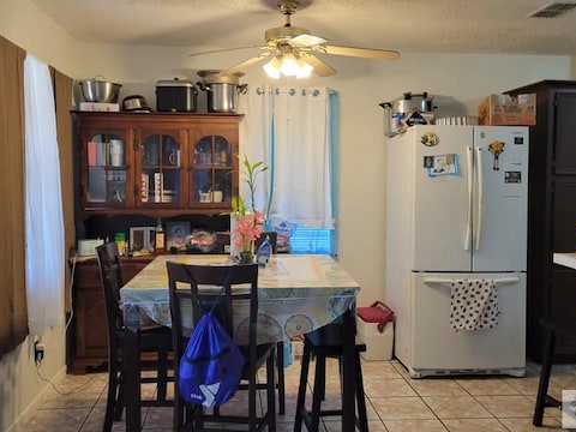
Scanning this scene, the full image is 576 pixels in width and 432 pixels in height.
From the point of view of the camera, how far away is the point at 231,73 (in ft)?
12.0

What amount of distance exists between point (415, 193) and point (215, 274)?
2131 mm

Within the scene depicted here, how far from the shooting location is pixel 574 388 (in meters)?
3.84

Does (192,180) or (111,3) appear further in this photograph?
(192,180)

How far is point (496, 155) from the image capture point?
395 centimetres

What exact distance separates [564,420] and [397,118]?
2.33 metres

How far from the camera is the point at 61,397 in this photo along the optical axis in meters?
3.50

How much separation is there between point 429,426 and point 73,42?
366 cm

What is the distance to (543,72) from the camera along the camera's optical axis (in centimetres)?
474

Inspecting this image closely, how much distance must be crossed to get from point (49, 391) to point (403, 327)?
2.53 meters

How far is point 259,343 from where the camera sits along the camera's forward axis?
2.54m

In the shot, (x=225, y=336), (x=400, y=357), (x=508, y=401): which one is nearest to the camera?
(x=225, y=336)

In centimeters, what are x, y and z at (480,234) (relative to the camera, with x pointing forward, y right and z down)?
(394, 136, 13)

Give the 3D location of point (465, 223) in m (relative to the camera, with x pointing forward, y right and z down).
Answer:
(3.96, 1.26, 0.06)

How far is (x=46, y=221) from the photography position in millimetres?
3214

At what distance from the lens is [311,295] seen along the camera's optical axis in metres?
2.49

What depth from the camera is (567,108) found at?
164 inches

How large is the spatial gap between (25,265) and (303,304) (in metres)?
1.55

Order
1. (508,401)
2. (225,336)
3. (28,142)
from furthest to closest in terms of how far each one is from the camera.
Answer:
(508,401)
(28,142)
(225,336)

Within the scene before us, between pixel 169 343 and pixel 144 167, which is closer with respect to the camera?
pixel 169 343

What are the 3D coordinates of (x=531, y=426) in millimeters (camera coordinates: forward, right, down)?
(3197, 1391, 1207)

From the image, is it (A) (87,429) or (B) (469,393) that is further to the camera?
(B) (469,393)

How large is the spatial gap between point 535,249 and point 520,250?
35 cm
